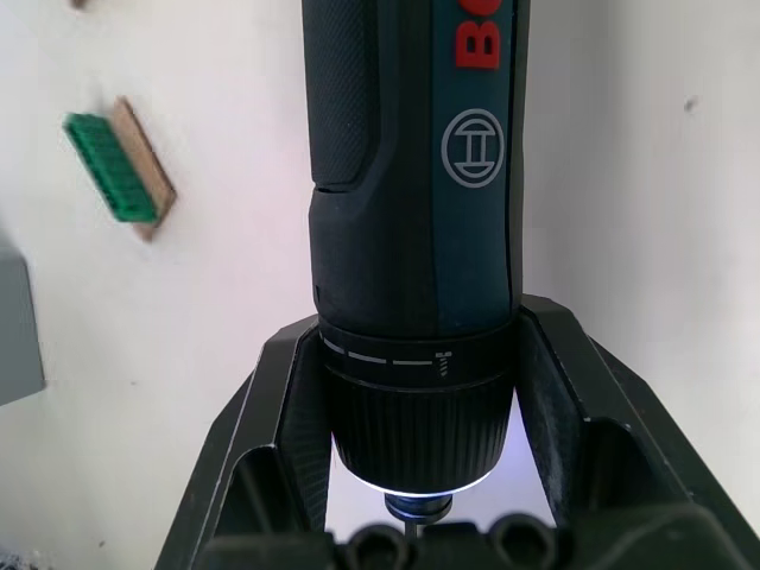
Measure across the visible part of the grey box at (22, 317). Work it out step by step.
Actual size: about 7.3 cm
Edges: (22, 258), (22, 397)
Size in the image = 397 - 258 = 139 px
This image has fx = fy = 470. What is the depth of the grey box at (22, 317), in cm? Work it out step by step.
Depth = focal length * actual size / size in the image = 470 * 7.3 / 139 = 24.7 cm
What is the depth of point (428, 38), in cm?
6.5
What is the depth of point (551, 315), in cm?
8.0
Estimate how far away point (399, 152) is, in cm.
6.9
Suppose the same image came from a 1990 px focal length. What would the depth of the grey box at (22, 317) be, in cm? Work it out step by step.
Depth = focal length * actual size / size in the image = 1990 * 7.3 / 139 = 104.5 cm
